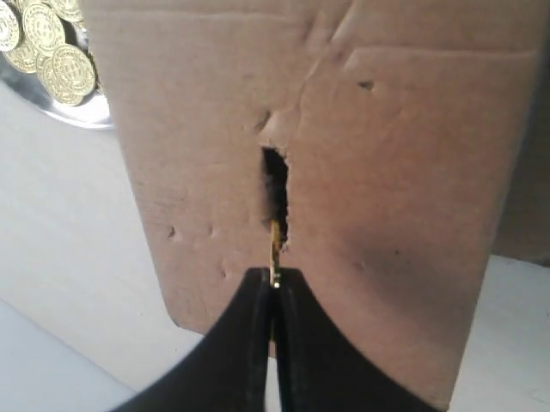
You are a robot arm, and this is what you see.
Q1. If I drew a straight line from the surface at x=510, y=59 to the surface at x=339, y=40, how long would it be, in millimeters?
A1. 42

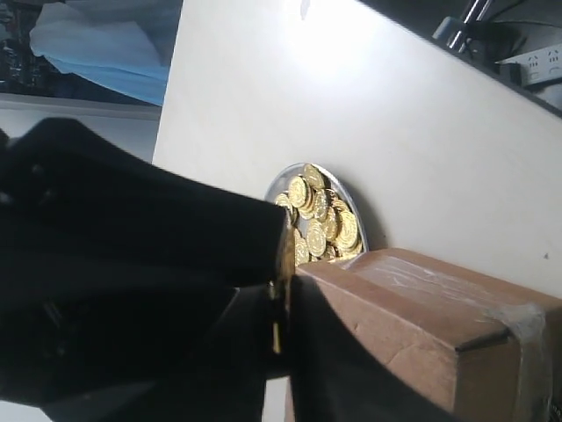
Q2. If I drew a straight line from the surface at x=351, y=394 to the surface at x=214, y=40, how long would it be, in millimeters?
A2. 706

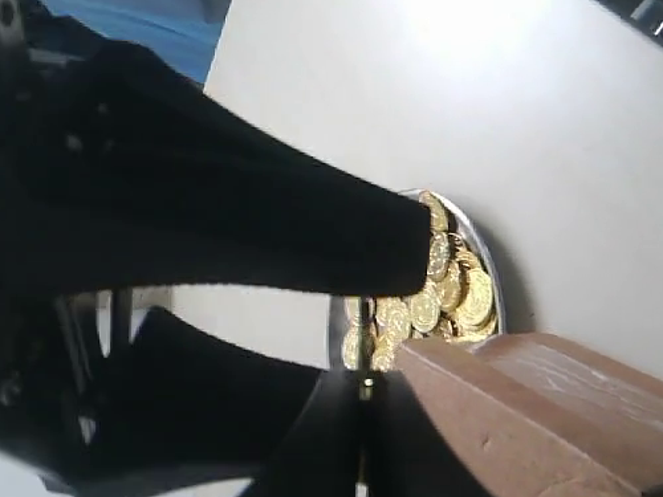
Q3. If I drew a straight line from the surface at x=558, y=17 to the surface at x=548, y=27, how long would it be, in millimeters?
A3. 8

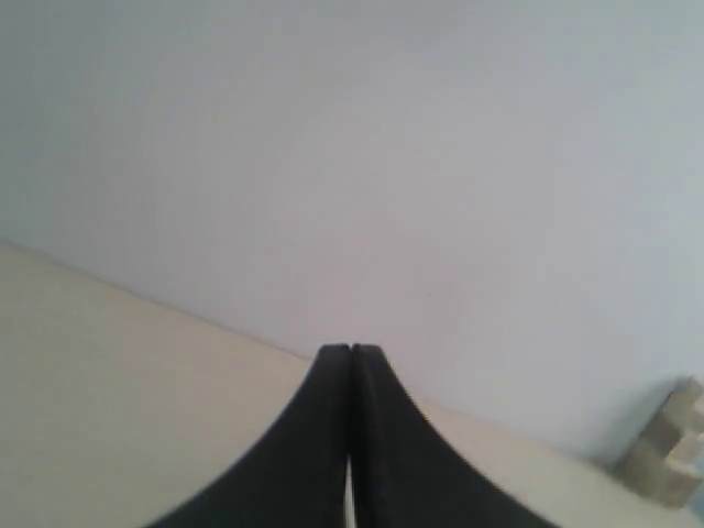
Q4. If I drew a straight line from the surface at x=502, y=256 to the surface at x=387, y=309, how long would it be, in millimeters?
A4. 183

